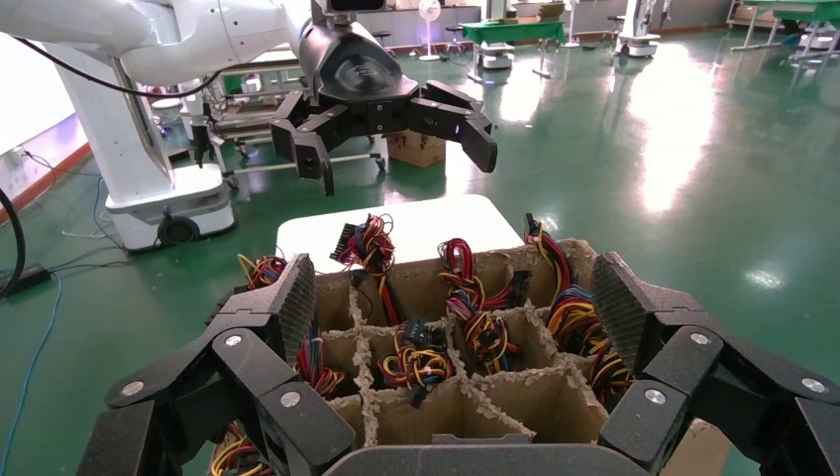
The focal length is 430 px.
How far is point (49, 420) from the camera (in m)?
1.466
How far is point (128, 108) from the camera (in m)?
2.007
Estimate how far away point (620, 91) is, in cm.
460.5
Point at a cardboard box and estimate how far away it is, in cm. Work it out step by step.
Location: (418, 149)
Opposite edges: (388, 142), (445, 156)
Size in pixels = √((445 − 388)² + (156 − 142)²) = 59 px
Physical size ≈ 41.8 cm
Distance from the camera = focal length × physical size / size in pixels = 430 × 41.8 / 59 = 304.6 cm
